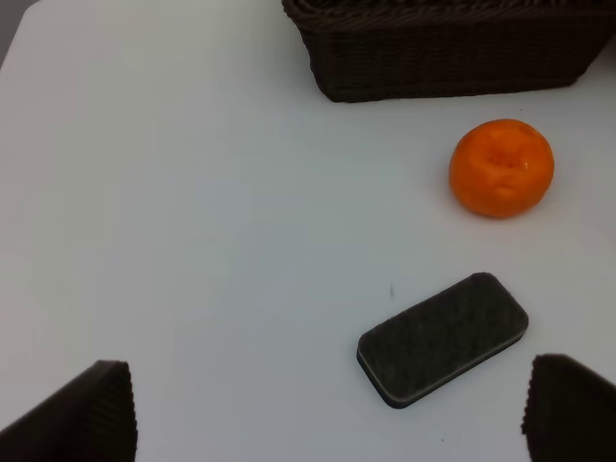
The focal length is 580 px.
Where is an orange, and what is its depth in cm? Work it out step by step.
Pixel: (501, 167)
Opposite edges: (449, 169), (553, 169)
Span in pixels = 553 - 449 = 104 px
True span ≈ 7.4 cm
Distance = focal length × true span / span in pixels = 580 × 7.4 / 104 = 41.3 cm
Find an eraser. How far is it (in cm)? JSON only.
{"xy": [444, 336], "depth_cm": 37.9}
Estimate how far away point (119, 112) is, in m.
0.515
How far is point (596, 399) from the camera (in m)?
0.097
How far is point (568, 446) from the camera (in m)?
0.098
